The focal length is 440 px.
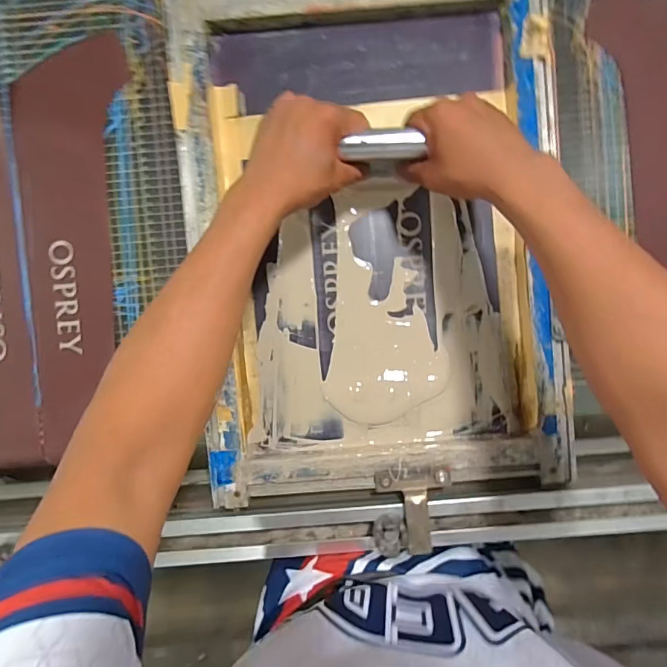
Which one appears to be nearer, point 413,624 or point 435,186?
point 413,624

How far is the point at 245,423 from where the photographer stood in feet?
1.632

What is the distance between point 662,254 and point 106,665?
585 mm

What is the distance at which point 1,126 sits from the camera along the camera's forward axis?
0.471m

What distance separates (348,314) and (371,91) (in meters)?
0.243

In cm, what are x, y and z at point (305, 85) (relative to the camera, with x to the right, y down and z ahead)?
(-3.0, -26.8, 46.4)

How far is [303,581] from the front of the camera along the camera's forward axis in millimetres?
460

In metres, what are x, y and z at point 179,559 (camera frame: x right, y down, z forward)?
(-0.156, 0.229, 0.466)

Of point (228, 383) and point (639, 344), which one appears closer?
point (639, 344)

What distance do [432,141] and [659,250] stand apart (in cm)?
31.1

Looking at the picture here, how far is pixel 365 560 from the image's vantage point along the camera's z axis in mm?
459

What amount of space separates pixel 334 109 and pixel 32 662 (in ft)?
1.195

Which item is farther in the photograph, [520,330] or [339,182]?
[520,330]

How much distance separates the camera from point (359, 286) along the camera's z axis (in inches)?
19.02

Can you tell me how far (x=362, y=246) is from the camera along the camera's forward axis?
480 millimetres

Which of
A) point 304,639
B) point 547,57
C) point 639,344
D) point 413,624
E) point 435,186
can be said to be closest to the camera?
point 639,344

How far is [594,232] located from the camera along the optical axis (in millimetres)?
270

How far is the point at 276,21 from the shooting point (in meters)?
0.438

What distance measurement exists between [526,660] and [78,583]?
0.805ft

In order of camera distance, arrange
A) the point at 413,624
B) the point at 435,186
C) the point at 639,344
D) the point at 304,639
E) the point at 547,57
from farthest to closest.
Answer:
the point at 547,57
the point at 435,186
the point at 413,624
the point at 304,639
the point at 639,344

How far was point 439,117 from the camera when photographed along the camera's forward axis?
34.1cm

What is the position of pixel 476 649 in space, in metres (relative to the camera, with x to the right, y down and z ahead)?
(0.091, 0.200, 0.287)

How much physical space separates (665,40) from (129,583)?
0.669 meters
